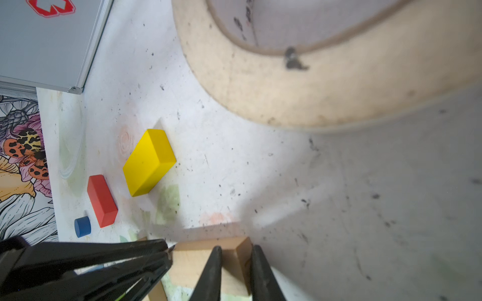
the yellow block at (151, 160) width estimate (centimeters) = 3.3
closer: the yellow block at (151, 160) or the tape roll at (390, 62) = tape roll
